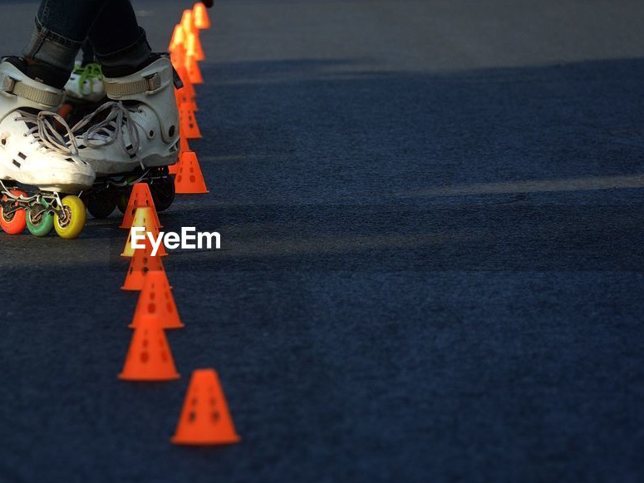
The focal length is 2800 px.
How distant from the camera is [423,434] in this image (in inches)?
240

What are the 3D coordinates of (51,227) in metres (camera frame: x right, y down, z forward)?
(-0.93, -0.05, 9.58)

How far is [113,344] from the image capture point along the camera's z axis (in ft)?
24.1

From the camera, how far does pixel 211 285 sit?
846cm

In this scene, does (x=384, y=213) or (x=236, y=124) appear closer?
(x=384, y=213)

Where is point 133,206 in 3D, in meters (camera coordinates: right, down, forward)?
(-0.65, -0.12, 9.61)

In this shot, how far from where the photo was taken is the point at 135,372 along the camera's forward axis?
22.2 ft

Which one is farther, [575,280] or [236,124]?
[236,124]

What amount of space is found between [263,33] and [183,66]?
18.1ft

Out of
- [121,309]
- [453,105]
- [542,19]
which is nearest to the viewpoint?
[121,309]

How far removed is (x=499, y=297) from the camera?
27.0 ft

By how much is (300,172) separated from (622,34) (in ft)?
35.6

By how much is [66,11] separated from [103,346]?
2.31 meters

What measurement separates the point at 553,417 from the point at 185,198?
15.8ft

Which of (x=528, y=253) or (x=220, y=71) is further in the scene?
(x=220, y=71)

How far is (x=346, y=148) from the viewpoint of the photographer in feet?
43.0

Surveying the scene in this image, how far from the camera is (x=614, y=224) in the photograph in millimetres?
10123

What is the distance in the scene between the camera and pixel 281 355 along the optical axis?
7.15 m

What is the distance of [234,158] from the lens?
499 inches

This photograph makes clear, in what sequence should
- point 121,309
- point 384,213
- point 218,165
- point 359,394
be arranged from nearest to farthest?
point 359,394, point 121,309, point 384,213, point 218,165

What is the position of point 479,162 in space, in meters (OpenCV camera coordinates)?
(0.70, -0.35, 12.51)

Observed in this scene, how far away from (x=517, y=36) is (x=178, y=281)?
1406 cm

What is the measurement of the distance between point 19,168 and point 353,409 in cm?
318
